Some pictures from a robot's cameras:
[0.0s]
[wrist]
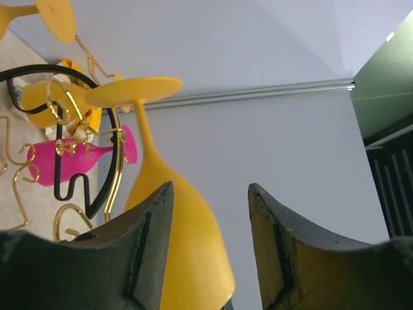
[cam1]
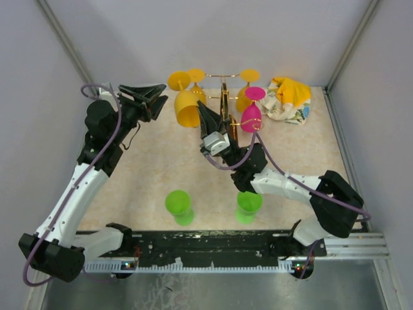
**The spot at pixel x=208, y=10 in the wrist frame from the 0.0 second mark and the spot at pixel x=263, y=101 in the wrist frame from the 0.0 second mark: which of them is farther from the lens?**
spot at pixel x=263, y=101 in the wrist frame from the 0.0 second mark

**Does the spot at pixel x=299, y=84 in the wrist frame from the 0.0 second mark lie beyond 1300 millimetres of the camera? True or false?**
False.

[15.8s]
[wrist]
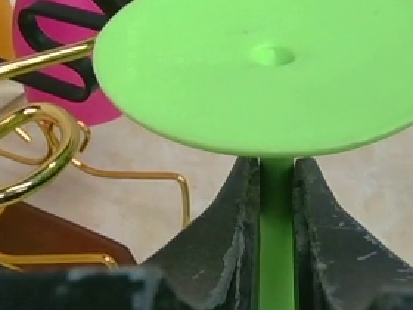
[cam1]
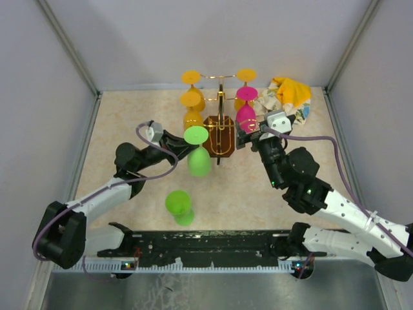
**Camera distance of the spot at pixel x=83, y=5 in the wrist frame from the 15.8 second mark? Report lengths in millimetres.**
341

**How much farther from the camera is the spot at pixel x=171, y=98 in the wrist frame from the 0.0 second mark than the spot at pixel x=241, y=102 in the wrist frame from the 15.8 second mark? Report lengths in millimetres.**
845

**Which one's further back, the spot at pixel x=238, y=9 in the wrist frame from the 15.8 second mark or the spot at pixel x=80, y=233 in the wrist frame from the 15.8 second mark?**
spot at pixel x=80, y=233 in the wrist frame from the 15.8 second mark

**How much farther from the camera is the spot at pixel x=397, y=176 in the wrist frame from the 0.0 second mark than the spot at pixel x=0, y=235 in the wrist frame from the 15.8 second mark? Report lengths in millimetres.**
1867

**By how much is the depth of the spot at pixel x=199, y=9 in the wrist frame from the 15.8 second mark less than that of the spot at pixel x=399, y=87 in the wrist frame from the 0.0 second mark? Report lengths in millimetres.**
1218

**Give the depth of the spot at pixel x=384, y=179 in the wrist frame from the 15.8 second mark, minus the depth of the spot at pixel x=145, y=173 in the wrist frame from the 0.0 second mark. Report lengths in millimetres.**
340

